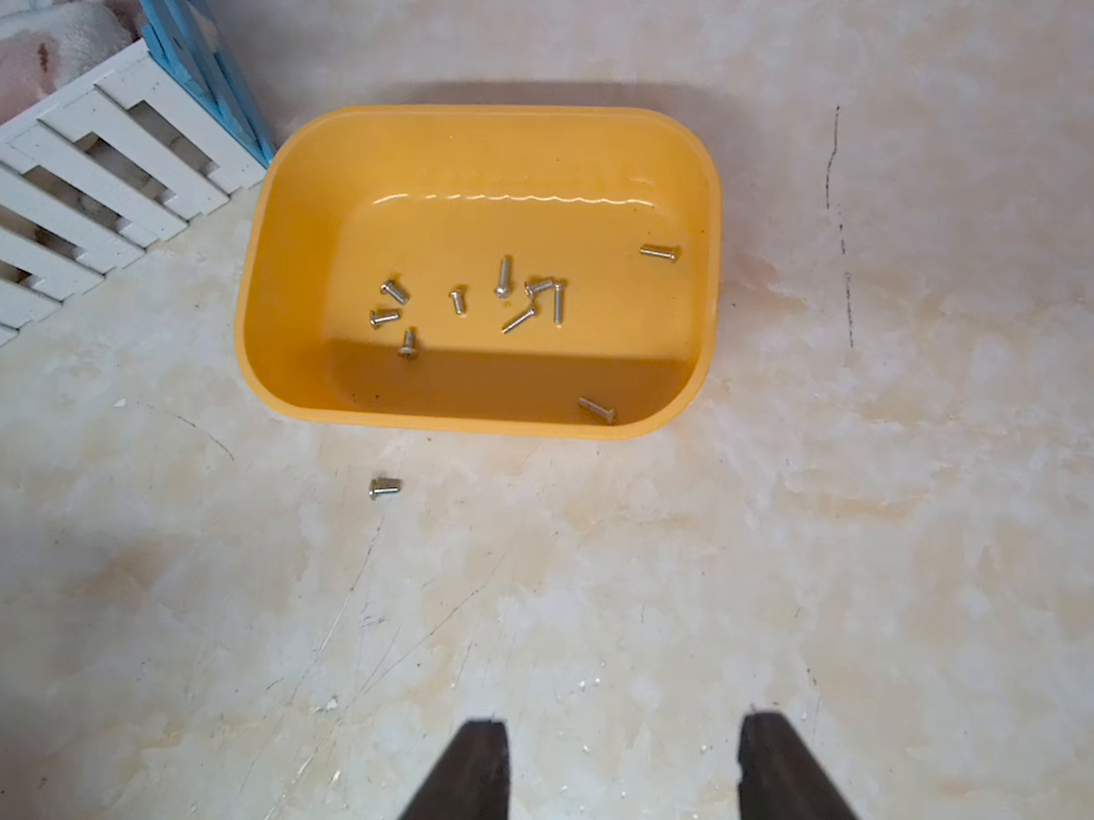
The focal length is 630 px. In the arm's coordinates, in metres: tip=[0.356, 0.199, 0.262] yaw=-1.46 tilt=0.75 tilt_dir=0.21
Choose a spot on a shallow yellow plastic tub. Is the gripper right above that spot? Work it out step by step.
Shallow yellow plastic tub: pixel (295, 269)
Where the gripper would land: (659, 656)
Gap right in the picture ≈ -0.204 m
Gap up in the picture ≈ 0.196 m
Picture right, in the arm's axes = (cos(yaw), sin(yaw)) = (cos(-1.46), sin(-1.46)) = (0.111, -0.994)
Picture up, in the arm's axes = (-sin(yaw), cos(yaw)) = (0.994, 0.111)
Move = gap right × picture right + gap up × picture up = -0.204 × (0.111, -0.994) + 0.196 × (0.994, 0.111) = (0.172, 0.225) m
Goal = tip + move = (0.356, 0.199) + (0.172, 0.225) = (0.528, 0.424) m
Length of the move = √(0.172² + 0.225²) = 0.283 m
Lined up (within 0.02 m)? 0.283 ≥ 0.02, so no
